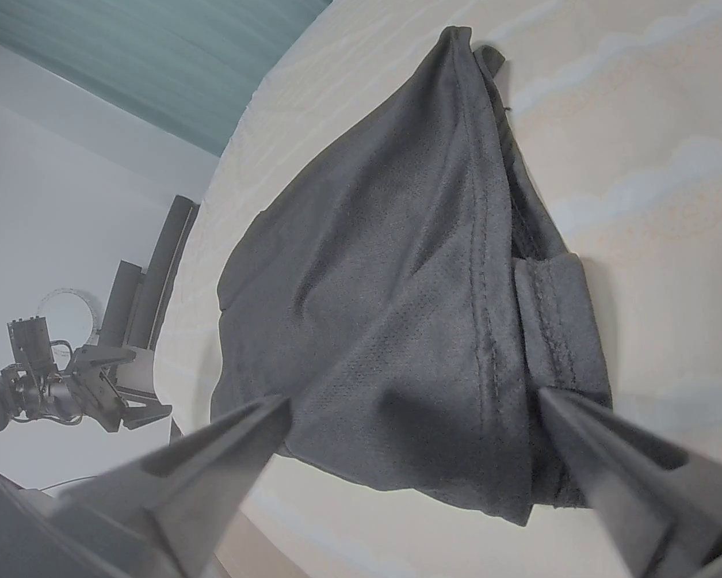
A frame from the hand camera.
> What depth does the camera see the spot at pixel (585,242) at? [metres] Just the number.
0.090
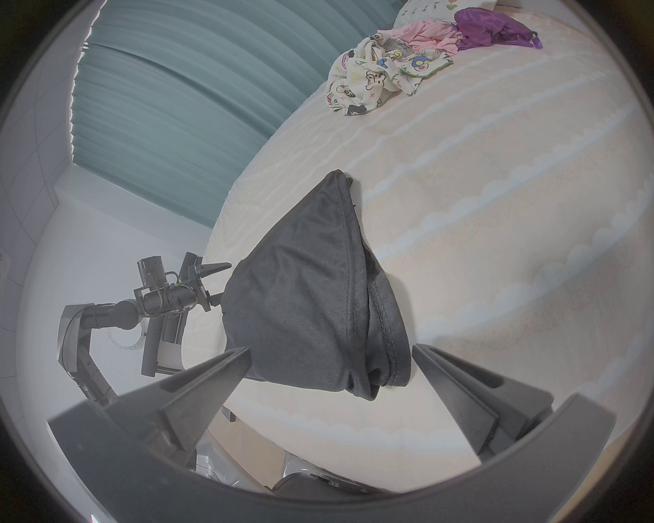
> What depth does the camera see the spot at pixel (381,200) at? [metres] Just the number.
0.178
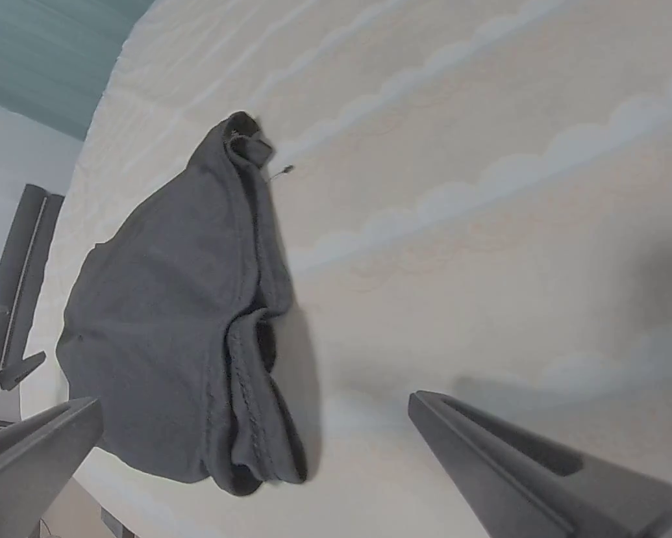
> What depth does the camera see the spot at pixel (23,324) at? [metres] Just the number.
1.373
